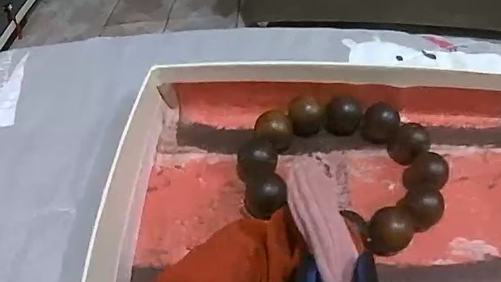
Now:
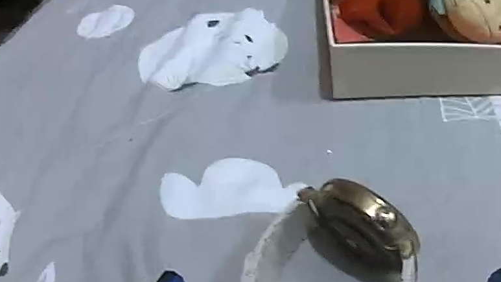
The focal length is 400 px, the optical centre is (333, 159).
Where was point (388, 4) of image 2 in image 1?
out of view
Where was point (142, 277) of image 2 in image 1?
out of view
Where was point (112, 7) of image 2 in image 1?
out of view
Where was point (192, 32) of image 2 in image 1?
out of view
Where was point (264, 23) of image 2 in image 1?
out of view
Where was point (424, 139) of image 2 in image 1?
out of view
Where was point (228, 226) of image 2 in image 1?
out of view
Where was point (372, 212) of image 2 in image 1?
out of view
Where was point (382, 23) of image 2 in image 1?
out of view
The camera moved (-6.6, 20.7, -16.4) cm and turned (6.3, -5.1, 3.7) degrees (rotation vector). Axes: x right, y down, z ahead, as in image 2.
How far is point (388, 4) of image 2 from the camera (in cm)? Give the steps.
Match in image 1: out of view, so can't triangulate
Depth ≈ 25.1 cm
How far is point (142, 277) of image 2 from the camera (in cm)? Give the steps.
Match in image 1: out of view, so can't triangulate
Depth ≈ 14.5 cm
